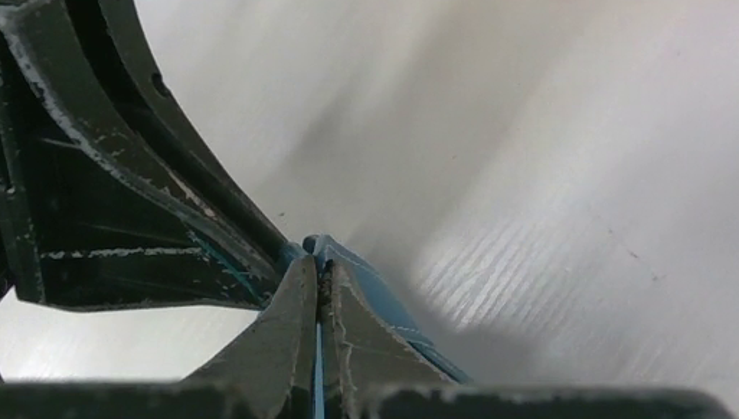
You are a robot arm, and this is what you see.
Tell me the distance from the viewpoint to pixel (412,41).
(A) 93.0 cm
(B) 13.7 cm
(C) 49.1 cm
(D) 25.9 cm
(D) 25.9 cm
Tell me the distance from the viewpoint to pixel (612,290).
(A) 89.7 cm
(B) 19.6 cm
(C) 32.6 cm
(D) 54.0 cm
(B) 19.6 cm
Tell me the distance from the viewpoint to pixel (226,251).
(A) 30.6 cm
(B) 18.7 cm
(B) 18.7 cm
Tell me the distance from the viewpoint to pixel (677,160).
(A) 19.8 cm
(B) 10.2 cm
(A) 19.8 cm
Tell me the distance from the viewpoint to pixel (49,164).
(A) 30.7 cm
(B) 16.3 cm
(B) 16.3 cm
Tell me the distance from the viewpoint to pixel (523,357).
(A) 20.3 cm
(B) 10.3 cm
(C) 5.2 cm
(A) 20.3 cm
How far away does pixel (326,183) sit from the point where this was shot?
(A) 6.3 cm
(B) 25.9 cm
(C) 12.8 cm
(B) 25.9 cm
